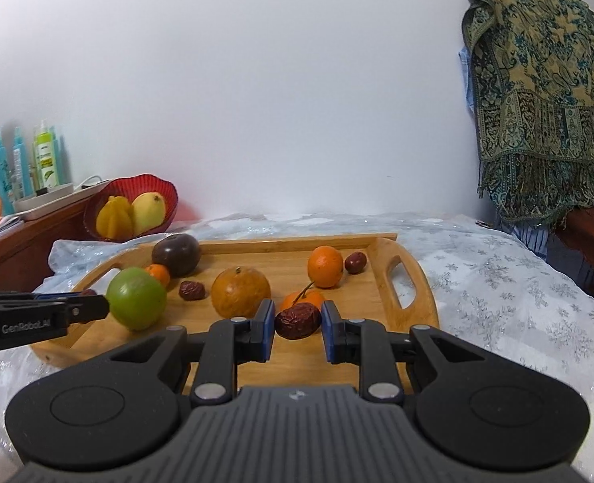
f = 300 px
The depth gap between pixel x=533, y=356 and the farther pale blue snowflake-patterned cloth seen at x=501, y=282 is 11.5 cm.
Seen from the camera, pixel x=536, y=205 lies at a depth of 48.9 cm.
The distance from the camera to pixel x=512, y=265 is 33.2 cm.
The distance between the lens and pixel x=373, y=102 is 59.6 cm.
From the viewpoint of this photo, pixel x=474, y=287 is 29.0 cm away.
